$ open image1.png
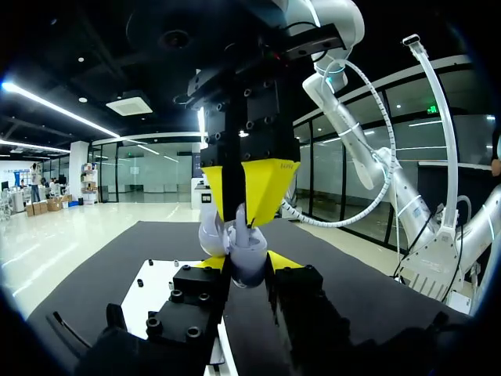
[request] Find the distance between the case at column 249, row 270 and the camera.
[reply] 0.09 metres.
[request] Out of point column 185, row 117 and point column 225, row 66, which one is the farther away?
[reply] Point column 185, row 117.
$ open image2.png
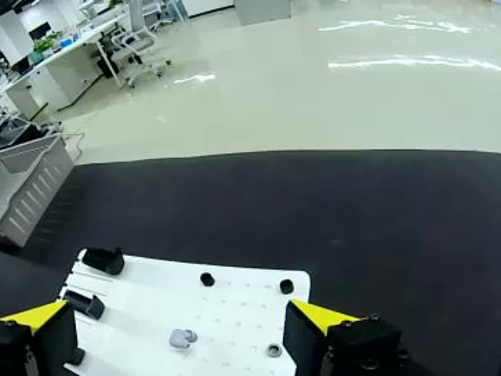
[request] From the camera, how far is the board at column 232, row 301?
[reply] 0.26 metres.
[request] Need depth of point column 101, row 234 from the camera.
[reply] 0.37 metres.
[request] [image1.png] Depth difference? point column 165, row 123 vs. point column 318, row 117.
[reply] 1.04 metres.
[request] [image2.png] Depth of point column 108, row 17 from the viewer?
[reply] 3.58 metres.
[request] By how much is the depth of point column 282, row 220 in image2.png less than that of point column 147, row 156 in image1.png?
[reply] 4.19 metres.
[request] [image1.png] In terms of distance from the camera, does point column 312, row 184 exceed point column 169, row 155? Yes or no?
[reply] No.
